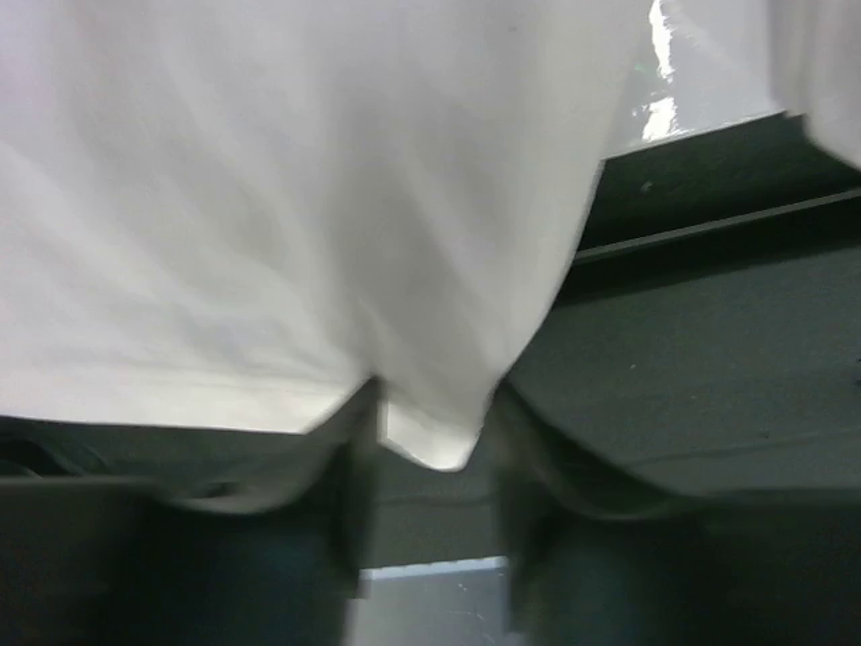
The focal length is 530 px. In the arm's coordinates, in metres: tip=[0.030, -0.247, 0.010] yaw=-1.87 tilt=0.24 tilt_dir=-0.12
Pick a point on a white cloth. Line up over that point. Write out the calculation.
White cloth: pixel (271, 202)
Where the gripper would land: (432, 391)
Offset right in the image ≈ -0.034 m
Offset up in the image ≈ 0.056 m
Image right, in the arm's axes = (cos(yaw), sin(yaw)) = (cos(-1.87), sin(-1.87)) = (-0.295, -0.956)
Image up, in the arm's axes = (-sin(yaw), cos(yaw)) = (0.956, -0.295)
Move = offset right × image right + offset up × image up = -0.034 × (-0.295, -0.956) + 0.056 × (0.956, -0.295) = (0.064, 0.016) m
Target = tip + move = (0.030, -0.247) + (0.064, 0.016) = (0.094, -0.231) m
Distance to move = √(0.064² + 0.016²) = 0.066 m
Lined up already (within 0.02 m)? 0.066 ≥ 0.02, so no
